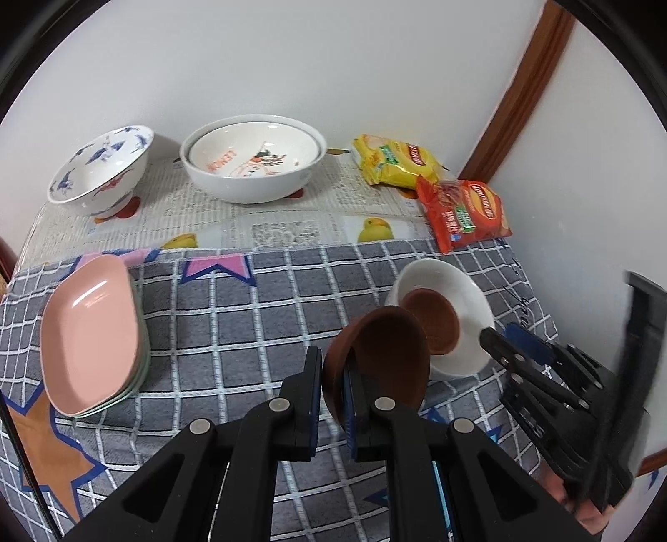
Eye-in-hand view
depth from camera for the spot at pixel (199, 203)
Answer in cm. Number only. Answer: 29.8
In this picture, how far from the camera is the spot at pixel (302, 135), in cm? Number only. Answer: 33.6
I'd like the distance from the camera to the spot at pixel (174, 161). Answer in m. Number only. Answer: 0.337
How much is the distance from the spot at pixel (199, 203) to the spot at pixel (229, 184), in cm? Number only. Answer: 8.4
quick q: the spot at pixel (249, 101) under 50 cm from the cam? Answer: Yes.
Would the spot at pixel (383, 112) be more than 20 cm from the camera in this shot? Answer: Yes.
